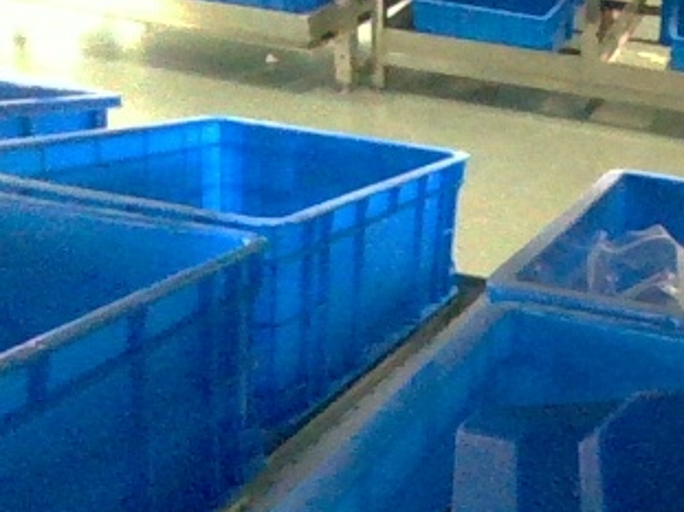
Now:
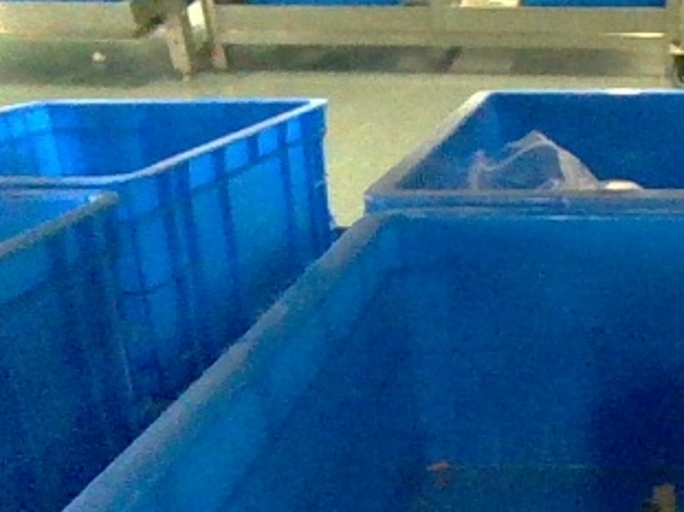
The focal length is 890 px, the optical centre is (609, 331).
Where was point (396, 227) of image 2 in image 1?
[511, 320]
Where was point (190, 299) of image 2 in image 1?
[311, 336]
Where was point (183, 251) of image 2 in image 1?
[314, 291]
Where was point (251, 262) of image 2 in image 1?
[373, 304]
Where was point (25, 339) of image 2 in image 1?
[164, 370]
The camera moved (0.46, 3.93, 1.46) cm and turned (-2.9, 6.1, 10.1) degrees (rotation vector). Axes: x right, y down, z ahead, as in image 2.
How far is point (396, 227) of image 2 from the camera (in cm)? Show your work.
In image 1: (511, 320)
Lens distortion: small
Corrected for the turn = (511, 320) rotated by (2.9, -6.1, -10.1) degrees = (409, 301)
Disparity in y = 301 - 227 = 74 px
Pixels from centre = 301 - 331 = -30 px
Depth = (focal length * move down - pixels from centre * move ahead) / disparity = (890 * 3.93 - (-30) * 1.46) / 74 = (3497.7 - (-43.8)) / 74 = 3541.5 / 74 = 47.9 cm
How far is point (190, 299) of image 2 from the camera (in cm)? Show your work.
In image 1: (311, 336)
Lens distortion: small
Corrected for the turn = (311, 336) rotated by (2.9, -6.1, -10.1) degrees = (204, 353)
Disparity in y = 353 - 299 = 54 px
Pixels from centre = 353 - 331 = 22 px
Depth = (focal length * move down - pixels from centre * move ahead) / disparity = (890 * 3.93 - 22 * 1.46) / 54 = (3497.7 - 32.12) / 54 = 3465.58 / 54 = 64.2 cm
